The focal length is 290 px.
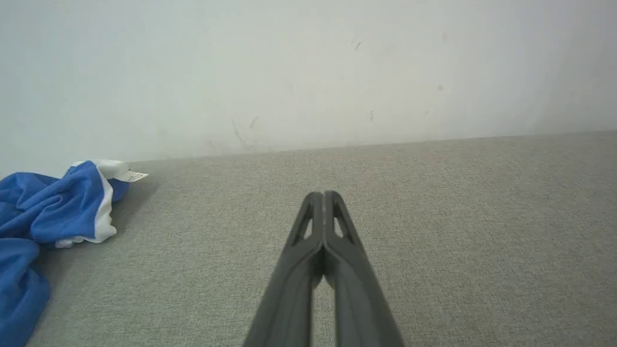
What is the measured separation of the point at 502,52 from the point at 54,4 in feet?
2.317

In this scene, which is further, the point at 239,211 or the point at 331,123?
the point at 331,123

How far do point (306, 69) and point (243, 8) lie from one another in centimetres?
13.0

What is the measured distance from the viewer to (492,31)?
44.5 cm

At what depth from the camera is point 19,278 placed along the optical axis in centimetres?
25.8

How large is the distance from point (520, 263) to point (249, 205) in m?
0.262

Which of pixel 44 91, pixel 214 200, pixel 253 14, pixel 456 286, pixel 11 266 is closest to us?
pixel 456 286

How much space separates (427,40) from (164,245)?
18.53 inches

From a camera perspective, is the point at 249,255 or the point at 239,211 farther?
the point at 239,211

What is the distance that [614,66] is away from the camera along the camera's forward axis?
0.477 m

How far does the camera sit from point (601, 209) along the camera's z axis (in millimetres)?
246

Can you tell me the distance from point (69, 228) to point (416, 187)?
356 millimetres

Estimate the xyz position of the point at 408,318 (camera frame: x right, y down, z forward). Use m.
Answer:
(0.071, 0.104, 0.208)

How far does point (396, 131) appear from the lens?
1.840ft

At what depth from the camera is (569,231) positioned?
0.775 ft

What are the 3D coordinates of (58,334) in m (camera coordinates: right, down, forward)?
(-0.202, 0.131, 0.249)

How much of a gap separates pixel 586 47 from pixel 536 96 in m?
0.114

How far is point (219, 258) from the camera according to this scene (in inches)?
10.95

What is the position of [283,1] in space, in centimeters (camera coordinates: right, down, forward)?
(-3.8, -25.4, 41.7)

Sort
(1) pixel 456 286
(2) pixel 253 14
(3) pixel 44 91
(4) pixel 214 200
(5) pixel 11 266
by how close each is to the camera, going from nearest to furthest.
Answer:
1. (1) pixel 456 286
2. (5) pixel 11 266
3. (4) pixel 214 200
4. (2) pixel 253 14
5. (3) pixel 44 91

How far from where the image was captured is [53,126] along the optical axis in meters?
0.536

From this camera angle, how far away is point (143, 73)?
1.581 ft

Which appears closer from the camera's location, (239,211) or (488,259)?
(488,259)
